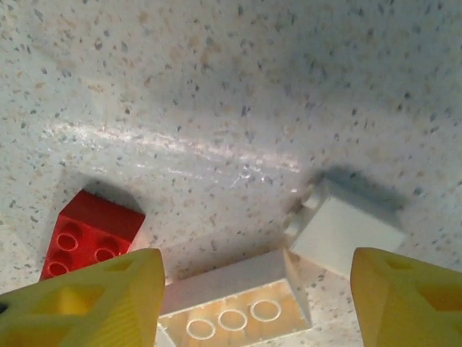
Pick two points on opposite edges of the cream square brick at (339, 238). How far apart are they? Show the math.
Actual span ~ 3.4 cm
Opposite edges: (326, 268), (360, 196)
Apparent span = sqrt((360 - 326)**2 + (268 - 196)**2) = 80 px
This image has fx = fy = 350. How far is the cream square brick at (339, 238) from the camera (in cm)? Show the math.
Depth = focal length * actual span / apparent span = 350 * 3.4 / 80 = 14.9 cm
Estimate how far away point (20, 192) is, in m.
0.158
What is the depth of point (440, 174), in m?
0.147
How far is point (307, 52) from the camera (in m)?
0.130
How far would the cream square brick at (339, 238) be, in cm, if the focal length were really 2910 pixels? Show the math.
Depth = focal length * actual span / apparent span = 2910 * 3.4 / 80 = 123.7 cm
